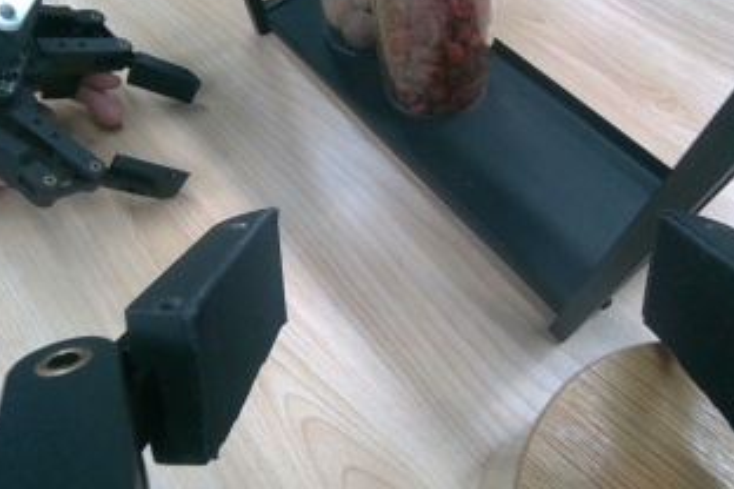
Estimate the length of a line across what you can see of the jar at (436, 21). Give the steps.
Actual span ≈ 5.7 cm
Edges: (377, 21), (492, 21)
Span in pixels = 492 - 377 = 115 px
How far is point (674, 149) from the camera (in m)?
0.306
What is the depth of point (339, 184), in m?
0.304
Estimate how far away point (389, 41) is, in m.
0.264
